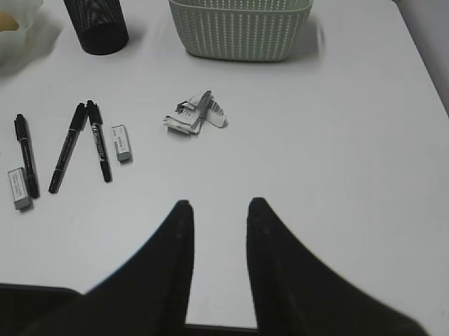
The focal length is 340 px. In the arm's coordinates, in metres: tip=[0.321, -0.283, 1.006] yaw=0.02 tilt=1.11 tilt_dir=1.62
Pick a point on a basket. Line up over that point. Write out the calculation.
Basket: at (238, 31)
Where the gripper would land: below the image
Error right in the image ≈ 0.019 m
Error up in the image ≈ 0.367 m
Image right, in the arm's axes = (cos(yaw), sin(yaw)) = (cos(0.02), sin(0.02)) = (1.000, 0.020)
Image up, in the arm's axes = (-sin(yaw), cos(yaw)) = (-0.020, 1.000)
Move = error right · image right + error up · image up = 0.019 · (1.000, 0.020) + 0.367 · (-0.020, 1.000) = (0.012, 0.367) m
New position = tip + move = (0.321, -0.283) + (0.012, 0.367) = (0.333, 0.084) m
Distance to move = √(0.012² + 0.367²) = 0.367 m
Lined up already (within 0.02 m)? 0.367 ≥ 0.02, so no
